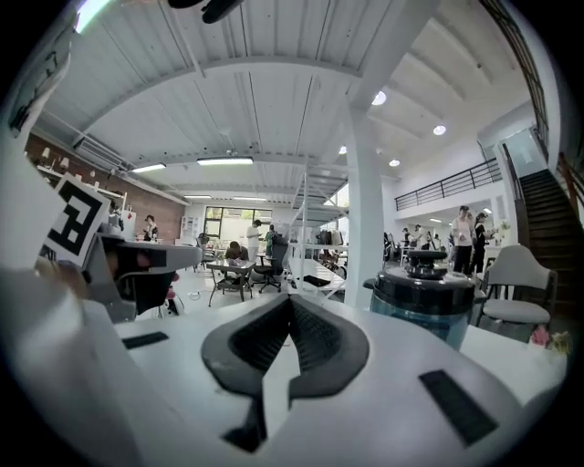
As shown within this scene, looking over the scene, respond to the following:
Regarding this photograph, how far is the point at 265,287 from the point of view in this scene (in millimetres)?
2751

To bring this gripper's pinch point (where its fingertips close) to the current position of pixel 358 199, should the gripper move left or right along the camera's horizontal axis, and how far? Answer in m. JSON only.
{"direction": "right", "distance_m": 0.599}

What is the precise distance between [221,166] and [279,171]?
1602mm

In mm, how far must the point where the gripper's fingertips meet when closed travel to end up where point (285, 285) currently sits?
3176

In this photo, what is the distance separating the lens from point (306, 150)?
2573 millimetres

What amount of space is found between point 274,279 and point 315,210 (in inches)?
77.13

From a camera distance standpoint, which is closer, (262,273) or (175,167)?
(262,273)

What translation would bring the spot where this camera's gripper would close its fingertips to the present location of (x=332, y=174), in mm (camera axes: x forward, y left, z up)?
(1441, -498, 704)

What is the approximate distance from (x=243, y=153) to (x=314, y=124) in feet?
5.447

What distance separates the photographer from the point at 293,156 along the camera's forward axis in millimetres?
2775

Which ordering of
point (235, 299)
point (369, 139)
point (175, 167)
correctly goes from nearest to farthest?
point (369, 139)
point (235, 299)
point (175, 167)

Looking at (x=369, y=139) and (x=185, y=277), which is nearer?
(x=369, y=139)

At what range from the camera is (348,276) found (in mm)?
1215

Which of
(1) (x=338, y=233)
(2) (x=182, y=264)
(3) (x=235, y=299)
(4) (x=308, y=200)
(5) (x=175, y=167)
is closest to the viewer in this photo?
(2) (x=182, y=264)

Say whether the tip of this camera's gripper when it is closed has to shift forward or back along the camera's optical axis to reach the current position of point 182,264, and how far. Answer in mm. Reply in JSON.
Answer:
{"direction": "forward", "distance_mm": 30}

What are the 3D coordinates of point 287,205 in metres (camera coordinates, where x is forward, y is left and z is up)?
(5.227, 0.137, 0.899)

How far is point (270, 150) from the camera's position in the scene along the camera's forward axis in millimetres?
2654

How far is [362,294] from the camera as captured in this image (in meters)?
1.030

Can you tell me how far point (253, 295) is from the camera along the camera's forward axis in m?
2.323

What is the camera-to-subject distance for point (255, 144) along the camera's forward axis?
2.441 meters

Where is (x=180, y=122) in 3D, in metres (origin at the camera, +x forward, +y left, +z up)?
(1.621, 1.916, 1.837)

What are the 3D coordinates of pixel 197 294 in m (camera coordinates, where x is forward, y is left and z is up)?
(1.996, 1.630, -1.133)

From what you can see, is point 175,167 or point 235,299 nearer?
point 235,299

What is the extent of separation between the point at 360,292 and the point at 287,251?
2110 millimetres

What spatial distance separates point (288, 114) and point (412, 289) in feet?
7.787

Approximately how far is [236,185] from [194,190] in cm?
167.0

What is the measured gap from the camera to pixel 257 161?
8.998 feet
